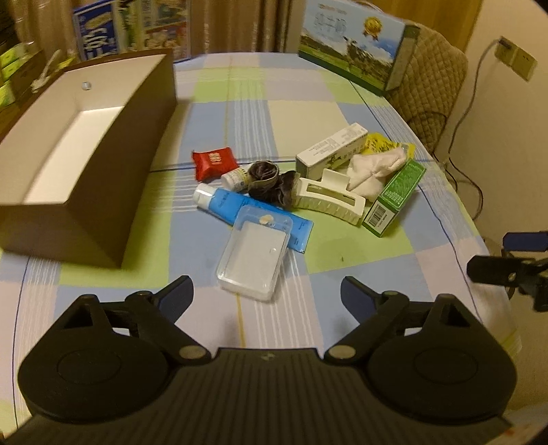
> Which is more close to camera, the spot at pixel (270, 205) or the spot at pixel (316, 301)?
The spot at pixel (316, 301).
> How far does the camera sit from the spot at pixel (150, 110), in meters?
0.298m.
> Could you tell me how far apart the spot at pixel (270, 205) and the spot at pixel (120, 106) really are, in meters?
0.386m.
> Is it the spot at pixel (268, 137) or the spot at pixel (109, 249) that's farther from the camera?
The spot at pixel (268, 137).
